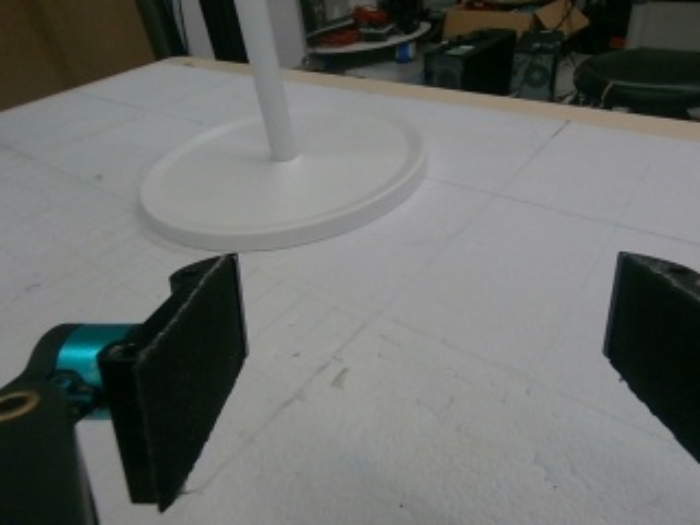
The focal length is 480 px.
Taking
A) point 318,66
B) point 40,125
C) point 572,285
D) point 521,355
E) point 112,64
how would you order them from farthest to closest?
point 318,66 → point 112,64 → point 40,125 → point 572,285 → point 521,355

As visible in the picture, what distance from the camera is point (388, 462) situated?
6.50 inches

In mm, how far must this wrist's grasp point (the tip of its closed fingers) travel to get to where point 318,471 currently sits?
90

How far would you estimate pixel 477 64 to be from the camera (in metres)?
1.640

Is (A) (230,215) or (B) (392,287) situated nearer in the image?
(B) (392,287)

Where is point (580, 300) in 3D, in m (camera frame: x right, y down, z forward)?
(0.106, 0.018, 0.213)

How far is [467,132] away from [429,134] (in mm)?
30

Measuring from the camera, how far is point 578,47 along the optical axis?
2494mm

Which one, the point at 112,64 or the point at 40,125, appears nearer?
the point at 40,125

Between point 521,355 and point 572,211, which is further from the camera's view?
point 572,211

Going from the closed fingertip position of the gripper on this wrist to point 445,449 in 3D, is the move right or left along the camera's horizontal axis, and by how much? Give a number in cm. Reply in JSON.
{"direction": "right", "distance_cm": 1.9}

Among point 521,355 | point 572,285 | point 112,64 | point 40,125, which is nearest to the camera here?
point 521,355

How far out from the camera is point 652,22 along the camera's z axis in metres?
1.573

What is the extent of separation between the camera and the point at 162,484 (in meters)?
0.070

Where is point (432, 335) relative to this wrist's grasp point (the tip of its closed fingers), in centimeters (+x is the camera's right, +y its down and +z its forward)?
(2.1, 2.6, 9.7)

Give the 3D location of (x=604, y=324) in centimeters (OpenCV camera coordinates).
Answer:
(11.0, 2.7, 19.9)

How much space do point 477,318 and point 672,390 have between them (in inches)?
5.31

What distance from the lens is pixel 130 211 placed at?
342 mm

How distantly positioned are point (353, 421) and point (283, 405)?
1.17 inches

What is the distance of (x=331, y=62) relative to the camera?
9.092 feet

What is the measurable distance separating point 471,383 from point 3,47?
2.000m

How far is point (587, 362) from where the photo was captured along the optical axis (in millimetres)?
186

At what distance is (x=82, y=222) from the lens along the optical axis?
337mm

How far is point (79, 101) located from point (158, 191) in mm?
348

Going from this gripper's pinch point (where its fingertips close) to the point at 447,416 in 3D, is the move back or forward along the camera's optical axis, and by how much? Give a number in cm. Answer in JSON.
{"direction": "forward", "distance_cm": 6.4}

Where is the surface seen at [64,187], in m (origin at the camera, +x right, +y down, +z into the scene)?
(-0.228, -0.060, 0.391)

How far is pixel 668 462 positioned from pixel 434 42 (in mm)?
3227
